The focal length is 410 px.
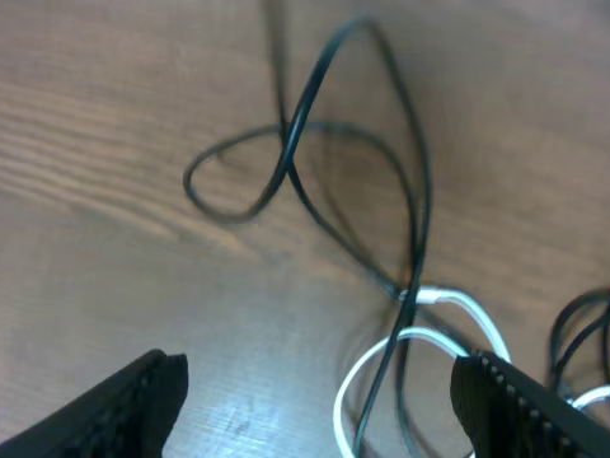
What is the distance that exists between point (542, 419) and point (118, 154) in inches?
12.07

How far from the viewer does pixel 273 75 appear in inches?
12.12

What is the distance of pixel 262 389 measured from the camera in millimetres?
271

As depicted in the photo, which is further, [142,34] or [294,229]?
[142,34]

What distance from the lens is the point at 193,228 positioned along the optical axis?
0.292 m

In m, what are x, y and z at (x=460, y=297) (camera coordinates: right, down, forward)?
(0.105, 0.046, 0.274)

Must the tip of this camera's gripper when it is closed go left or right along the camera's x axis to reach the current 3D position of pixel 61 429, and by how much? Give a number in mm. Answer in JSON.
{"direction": "left", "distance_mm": 39}

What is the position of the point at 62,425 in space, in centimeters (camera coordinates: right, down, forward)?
(-3.7, 3.0, 6.3)

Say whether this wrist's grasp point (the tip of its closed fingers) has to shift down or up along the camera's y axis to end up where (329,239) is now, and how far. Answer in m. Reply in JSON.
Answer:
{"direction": "up", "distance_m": 0.026}

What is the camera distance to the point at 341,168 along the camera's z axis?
0.962 feet

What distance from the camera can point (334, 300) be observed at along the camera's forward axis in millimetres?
278

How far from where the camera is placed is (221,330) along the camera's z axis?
0.916ft

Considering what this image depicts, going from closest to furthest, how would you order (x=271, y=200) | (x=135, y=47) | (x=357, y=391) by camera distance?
(x=357, y=391) → (x=271, y=200) → (x=135, y=47)

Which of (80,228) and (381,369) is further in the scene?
(80,228)

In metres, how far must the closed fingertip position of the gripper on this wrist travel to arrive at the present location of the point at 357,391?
0.190

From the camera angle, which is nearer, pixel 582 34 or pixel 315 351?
pixel 315 351

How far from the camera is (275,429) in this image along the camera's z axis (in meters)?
0.267

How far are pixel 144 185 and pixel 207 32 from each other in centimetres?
12.7

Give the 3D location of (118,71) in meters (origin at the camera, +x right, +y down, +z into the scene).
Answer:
(-0.140, -0.118, 0.315)

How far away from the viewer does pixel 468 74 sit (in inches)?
11.84

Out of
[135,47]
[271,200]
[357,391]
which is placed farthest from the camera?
[135,47]

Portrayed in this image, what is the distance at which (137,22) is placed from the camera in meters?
0.321

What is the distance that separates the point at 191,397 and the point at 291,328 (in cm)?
7.9

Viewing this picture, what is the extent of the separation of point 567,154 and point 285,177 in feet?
0.666

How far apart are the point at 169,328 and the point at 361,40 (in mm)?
250

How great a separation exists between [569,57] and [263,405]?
0.333 metres

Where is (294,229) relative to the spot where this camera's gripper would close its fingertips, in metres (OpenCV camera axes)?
(-0.010, -0.033, 0.193)
